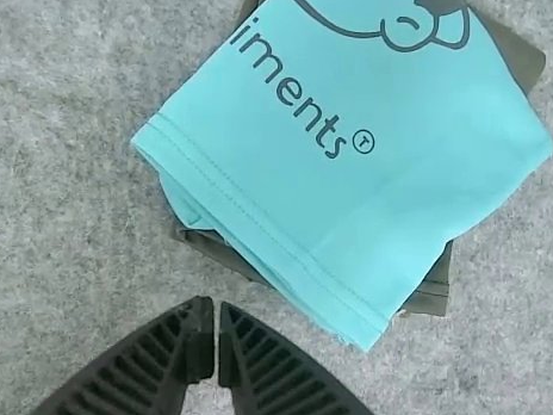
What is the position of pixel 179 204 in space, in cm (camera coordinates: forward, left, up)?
(23.9, 4.4, 0.1)

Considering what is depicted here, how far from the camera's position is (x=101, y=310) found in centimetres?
26.9

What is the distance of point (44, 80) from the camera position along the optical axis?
0.253 m

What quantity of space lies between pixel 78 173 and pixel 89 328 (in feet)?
0.258

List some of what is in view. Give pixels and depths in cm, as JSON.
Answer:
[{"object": "dark folded shirt", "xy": [435, 289], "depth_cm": 29.1}, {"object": "folded teal shirt", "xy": [361, 106], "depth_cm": 26.1}]

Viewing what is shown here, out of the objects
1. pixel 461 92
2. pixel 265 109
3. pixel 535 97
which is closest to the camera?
pixel 265 109

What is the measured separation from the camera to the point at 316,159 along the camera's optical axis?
250 mm

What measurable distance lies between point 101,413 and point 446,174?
21.4 centimetres

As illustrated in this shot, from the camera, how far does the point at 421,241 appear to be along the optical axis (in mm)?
253

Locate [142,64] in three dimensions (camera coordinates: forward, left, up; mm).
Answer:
(264, 66, 70)

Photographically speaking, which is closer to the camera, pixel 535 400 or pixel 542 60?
pixel 542 60

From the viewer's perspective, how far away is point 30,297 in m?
0.259

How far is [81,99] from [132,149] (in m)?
0.033

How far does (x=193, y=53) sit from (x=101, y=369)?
0.199 metres

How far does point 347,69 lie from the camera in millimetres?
258

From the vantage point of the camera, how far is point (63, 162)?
25.8cm

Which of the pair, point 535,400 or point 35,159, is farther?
point 535,400

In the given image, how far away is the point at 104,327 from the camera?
0.269m
